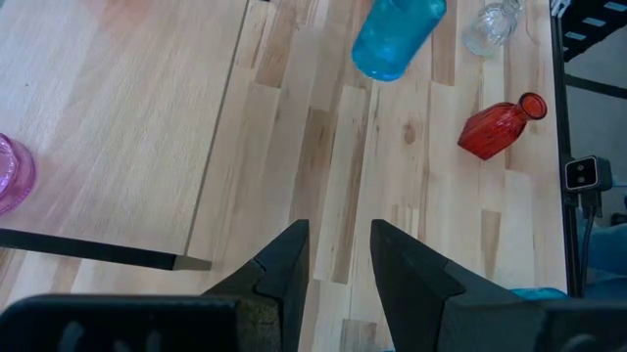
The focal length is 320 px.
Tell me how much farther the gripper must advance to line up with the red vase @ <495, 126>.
0.327 m.
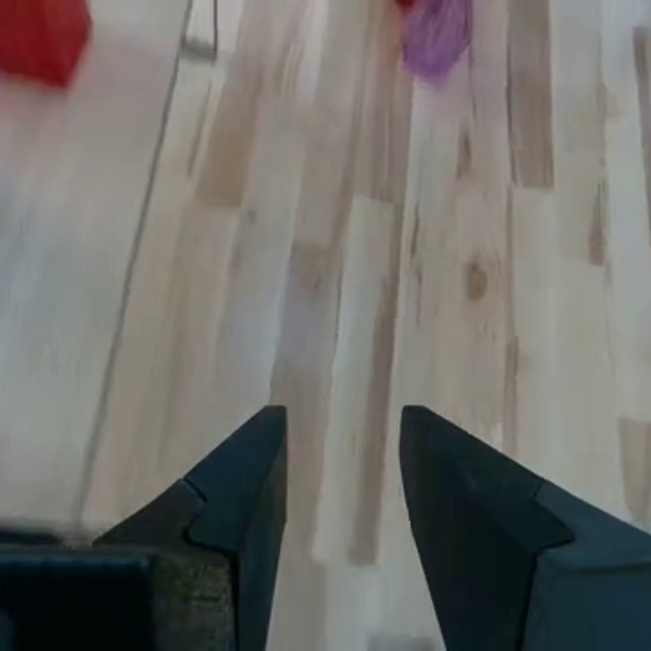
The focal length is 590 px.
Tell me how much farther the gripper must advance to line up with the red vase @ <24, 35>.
0.215 m.
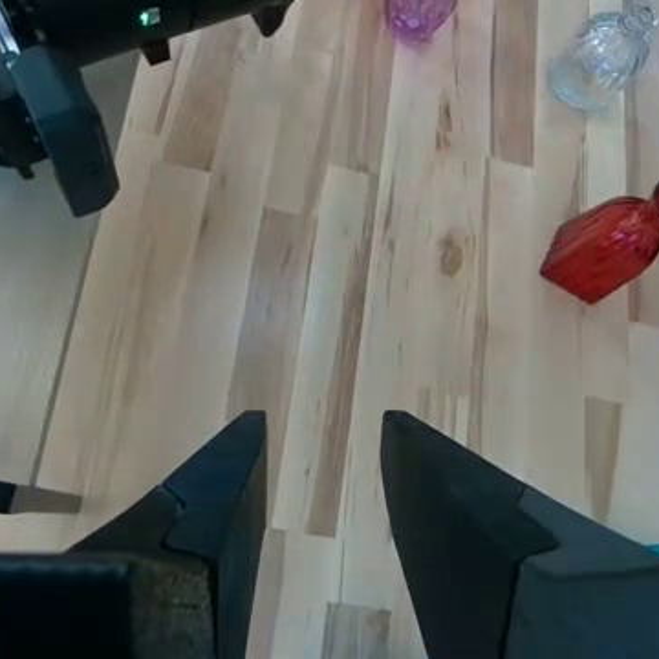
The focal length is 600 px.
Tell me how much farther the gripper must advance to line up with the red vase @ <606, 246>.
0.330 m.
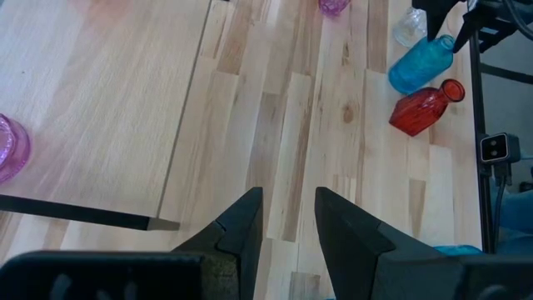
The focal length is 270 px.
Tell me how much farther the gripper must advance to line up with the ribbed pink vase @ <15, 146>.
0.116 m.
